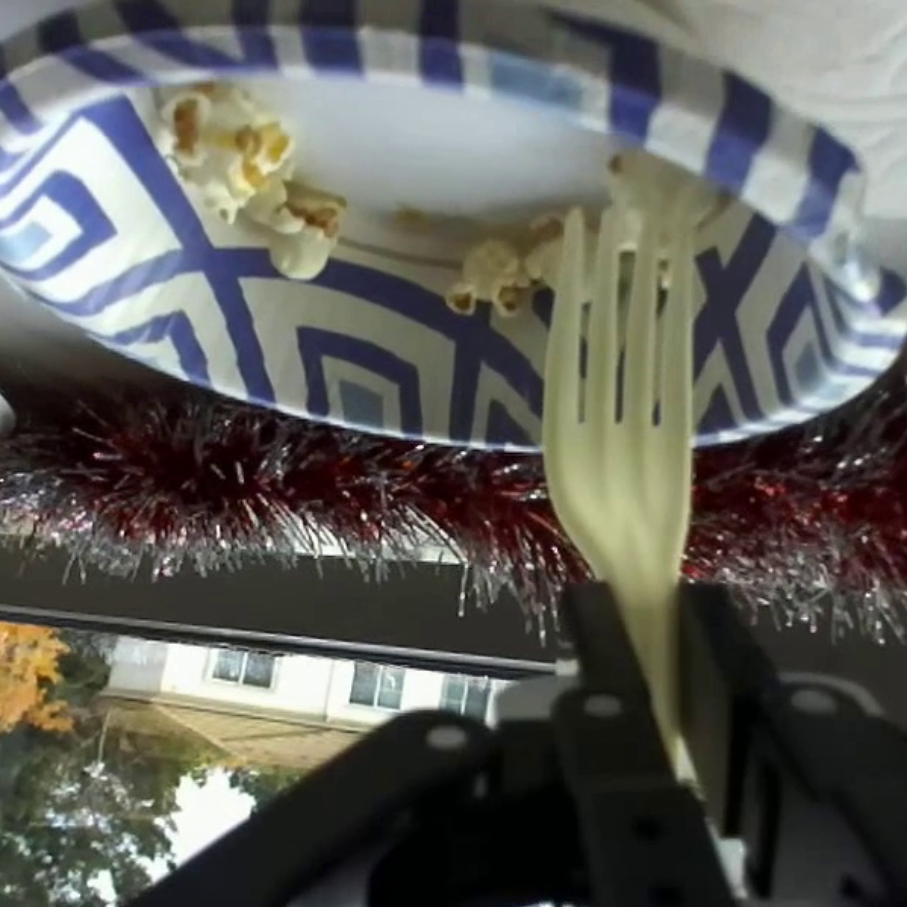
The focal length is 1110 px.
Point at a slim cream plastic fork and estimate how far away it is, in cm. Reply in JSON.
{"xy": [615, 448], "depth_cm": 17.0}
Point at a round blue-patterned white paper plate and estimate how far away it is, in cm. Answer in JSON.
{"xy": [130, 259], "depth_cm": 20.2}
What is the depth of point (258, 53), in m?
0.116
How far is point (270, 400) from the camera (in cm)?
23.5
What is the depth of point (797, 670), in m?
0.462
